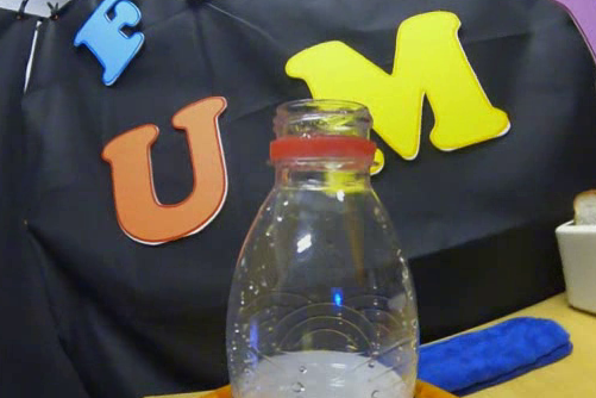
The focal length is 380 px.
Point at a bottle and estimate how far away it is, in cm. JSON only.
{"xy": [322, 329], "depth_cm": 9.2}
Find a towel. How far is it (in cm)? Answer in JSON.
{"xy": [487, 355], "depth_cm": 41.9}
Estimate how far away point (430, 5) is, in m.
0.591
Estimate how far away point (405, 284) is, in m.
0.103
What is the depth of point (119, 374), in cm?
69.5
